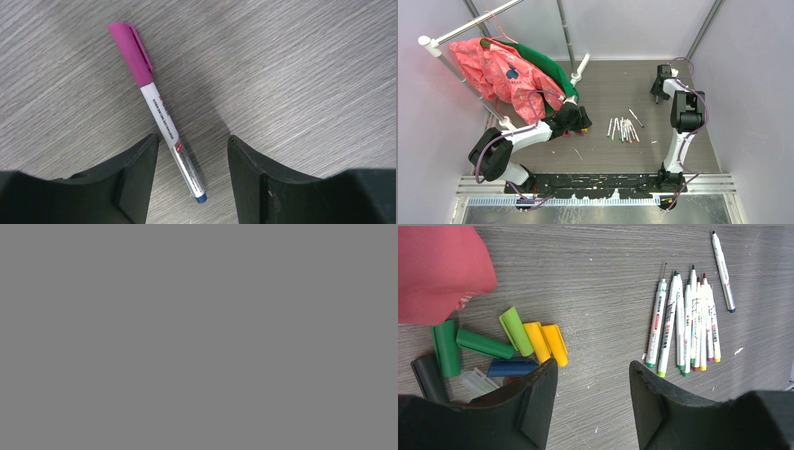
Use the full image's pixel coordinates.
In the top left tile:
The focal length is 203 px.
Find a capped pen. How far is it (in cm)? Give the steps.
Position in the image: (161, 112)
Opposite edges: (118, 22), (207, 199)
Size in pixels = √((207 - 118)² + (199 - 22)²) = 198 px
Actual size ≈ 13.9 cm
Depth = focal length · actual size / size in pixels = 203 · 13.9 / 198 = 14.3 cm
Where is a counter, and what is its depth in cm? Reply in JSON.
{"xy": [303, 70], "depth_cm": 14.1}
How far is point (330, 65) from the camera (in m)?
0.141
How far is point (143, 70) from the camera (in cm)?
12.9
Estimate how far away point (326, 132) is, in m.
0.154
